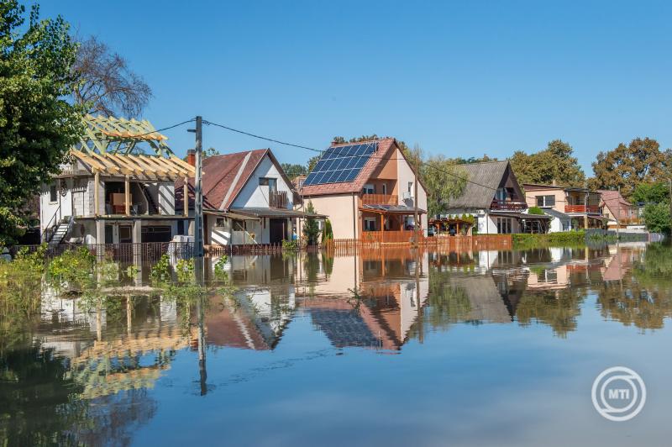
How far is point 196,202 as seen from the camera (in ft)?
105

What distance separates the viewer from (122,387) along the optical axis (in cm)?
786

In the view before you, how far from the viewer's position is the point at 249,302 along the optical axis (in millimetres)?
15508

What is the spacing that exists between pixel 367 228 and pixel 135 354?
158 feet

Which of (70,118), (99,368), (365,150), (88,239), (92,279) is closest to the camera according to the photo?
(99,368)

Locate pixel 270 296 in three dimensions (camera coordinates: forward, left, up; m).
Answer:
(17.17, 1.62, -1.81)

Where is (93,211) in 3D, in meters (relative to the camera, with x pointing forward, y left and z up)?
(38.81, 13.61, 0.68)

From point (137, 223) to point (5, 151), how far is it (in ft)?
83.0

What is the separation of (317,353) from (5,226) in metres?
10.1

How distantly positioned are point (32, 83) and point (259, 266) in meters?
15.7

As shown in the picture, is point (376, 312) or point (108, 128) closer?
point (376, 312)

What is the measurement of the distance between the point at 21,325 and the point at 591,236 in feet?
223

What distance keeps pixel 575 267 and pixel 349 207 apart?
1162 inches

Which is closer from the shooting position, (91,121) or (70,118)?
(70,118)

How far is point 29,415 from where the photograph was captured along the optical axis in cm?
689

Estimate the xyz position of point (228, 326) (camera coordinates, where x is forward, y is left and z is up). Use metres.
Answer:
(12.05, 1.87, -1.79)

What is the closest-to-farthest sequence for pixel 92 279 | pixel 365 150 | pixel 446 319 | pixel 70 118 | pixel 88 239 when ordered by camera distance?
1. pixel 446 319
2. pixel 70 118
3. pixel 92 279
4. pixel 88 239
5. pixel 365 150

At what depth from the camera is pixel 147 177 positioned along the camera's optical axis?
132 feet

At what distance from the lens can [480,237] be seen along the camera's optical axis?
56219 millimetres

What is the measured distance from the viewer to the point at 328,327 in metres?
12.1

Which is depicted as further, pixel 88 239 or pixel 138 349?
pixel 88 239

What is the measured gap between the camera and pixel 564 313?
1355 cm

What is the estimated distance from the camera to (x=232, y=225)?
46469 millimetres
